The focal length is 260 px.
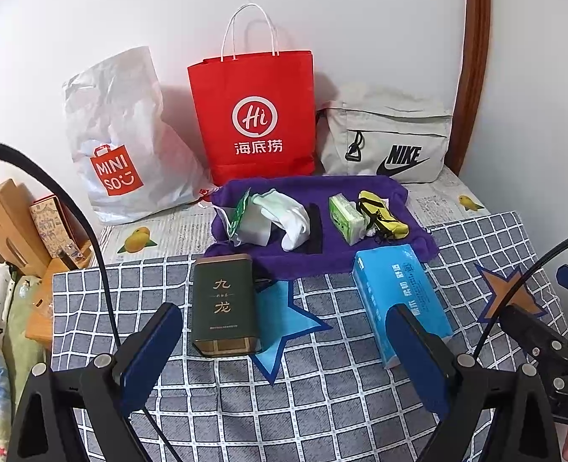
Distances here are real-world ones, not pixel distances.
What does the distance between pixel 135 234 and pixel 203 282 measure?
255 millimetres

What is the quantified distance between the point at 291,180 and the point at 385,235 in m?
0.218

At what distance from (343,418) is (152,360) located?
0.846 feet

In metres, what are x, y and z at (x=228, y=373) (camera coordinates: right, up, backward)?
(-0.068, -0.175, -0.279)

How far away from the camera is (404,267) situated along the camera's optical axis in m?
0.316

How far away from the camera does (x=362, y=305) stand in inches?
13.66

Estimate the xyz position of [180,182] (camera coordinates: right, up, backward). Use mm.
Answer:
(-202, 95, -472)

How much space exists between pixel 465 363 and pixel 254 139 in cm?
49.4

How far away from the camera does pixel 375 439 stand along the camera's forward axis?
0.695ft

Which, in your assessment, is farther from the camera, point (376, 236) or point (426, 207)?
point (426, 207)

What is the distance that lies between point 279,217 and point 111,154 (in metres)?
0.308

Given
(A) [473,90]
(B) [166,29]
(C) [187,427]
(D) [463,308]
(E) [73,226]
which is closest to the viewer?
(C) [187,427]

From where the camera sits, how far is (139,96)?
33.6 centimetres

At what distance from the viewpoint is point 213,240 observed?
44.9 centimetres

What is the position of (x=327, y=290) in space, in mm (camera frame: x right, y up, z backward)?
(64, -86, -366)

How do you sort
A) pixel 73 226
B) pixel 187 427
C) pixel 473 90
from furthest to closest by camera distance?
1. pixel 73 226
2. pixel 473 90
3. pixel 187 427

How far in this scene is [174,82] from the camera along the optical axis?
0.480 metres

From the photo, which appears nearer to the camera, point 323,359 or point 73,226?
point 323,359

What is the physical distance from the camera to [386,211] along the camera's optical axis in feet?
1.487

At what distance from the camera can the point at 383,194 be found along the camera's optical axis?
1.627ft

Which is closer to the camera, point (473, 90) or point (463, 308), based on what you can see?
point (463, 308)

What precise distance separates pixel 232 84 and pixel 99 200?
345 mm

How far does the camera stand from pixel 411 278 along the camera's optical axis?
11.94 inches
